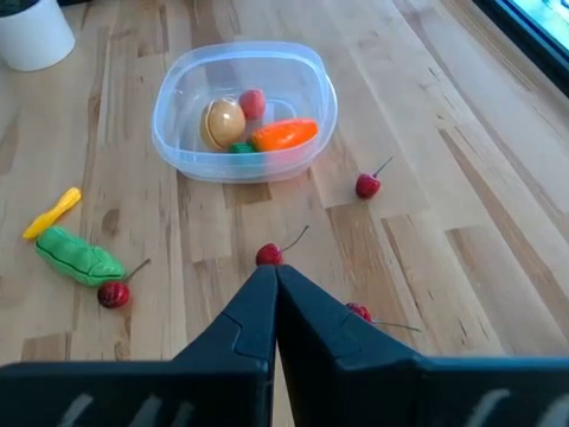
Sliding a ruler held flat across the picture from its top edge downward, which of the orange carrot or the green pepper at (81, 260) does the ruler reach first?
the orange carrot
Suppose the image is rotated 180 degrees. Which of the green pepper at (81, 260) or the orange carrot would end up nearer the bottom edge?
the orange carrot
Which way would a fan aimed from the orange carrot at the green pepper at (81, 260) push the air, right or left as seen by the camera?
left
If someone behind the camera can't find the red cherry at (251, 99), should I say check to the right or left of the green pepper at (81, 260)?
right
